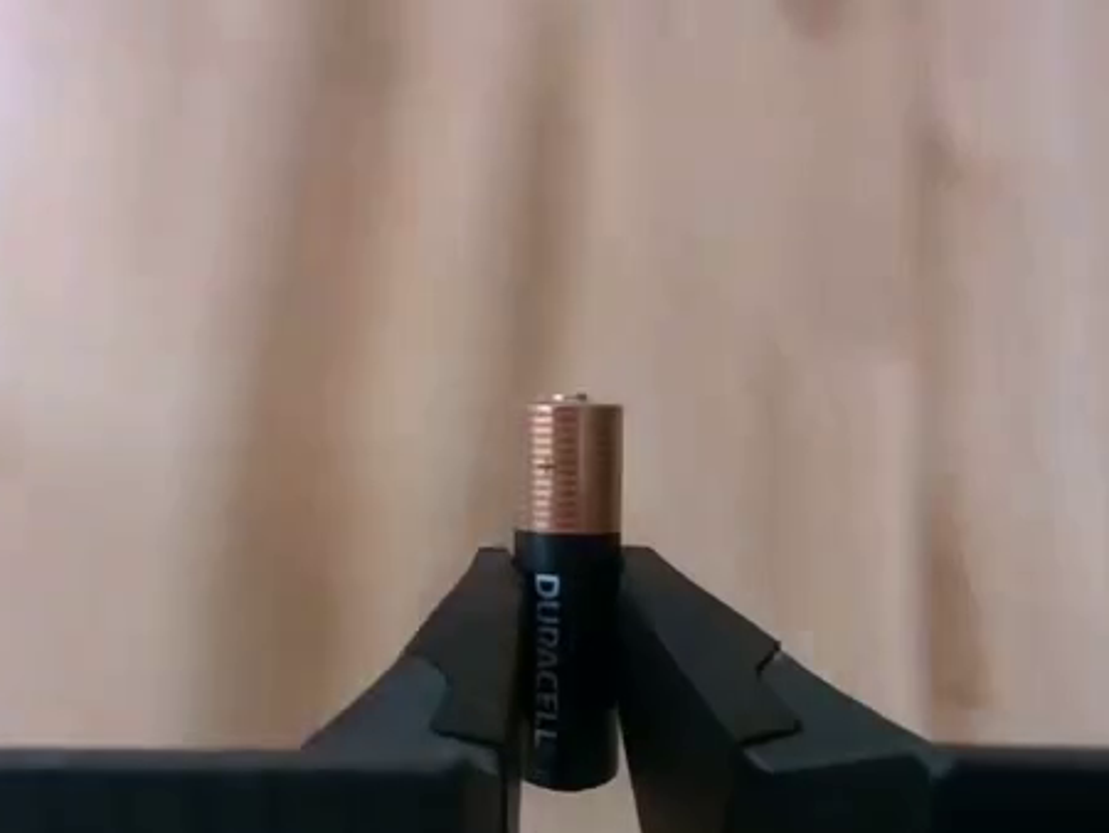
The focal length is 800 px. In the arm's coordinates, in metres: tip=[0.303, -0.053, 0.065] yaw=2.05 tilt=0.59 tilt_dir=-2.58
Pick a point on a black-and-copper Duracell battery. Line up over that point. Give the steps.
Black-and-copper Duracell battery: pixel (565, 533)
Going straight down, the gripper lands at: (576, 589)
Gap right in the image ≈ -0.002 m
Gap up in the image ≈ 0.005 m
Image right, in the arm's axes = (cos(yaw), sin(yaw)) = (cos(2.05), sin(2.05)) = (-0.461, 0.887)
Image up, in the arm's axes = (-sin(yaw), cos(yaw)) = (-0.887, -0.461)
Move = gap right · image right + gap up · image up = -0.002 · (-0.461, 0.887) + 0.005 · (-0.887, -0.461) = (-0.004, -0.004) m
New position = tip + move = (0.303, -0.053) + (-0.004, -0.004) = (0.299, -0.057) m
Length of the move = √((-0.004)² + (-0.004)²) = 0.006 m
Lined up already (within 0.02 m)? 0.006 < 0.02, so yes
